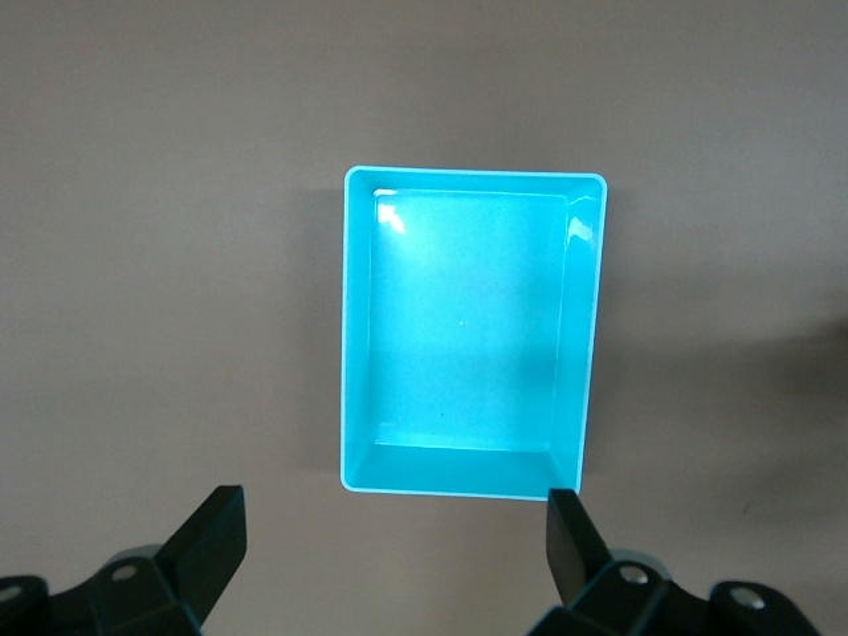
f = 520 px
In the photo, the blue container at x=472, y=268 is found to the right of the gripper.
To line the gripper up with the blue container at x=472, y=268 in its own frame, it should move 6.0 cm to the right and 8.8 cm up.
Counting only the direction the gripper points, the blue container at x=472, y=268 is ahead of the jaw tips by 42.9 cm.
